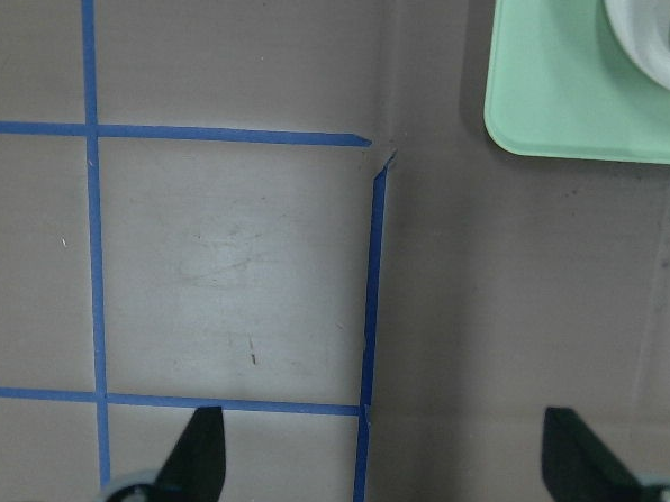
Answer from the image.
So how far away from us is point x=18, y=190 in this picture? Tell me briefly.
Close to 43.8 cm.
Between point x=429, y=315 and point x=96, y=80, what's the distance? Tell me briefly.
34.0 cm
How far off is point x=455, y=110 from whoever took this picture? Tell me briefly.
Estimated at 42.3 cm.
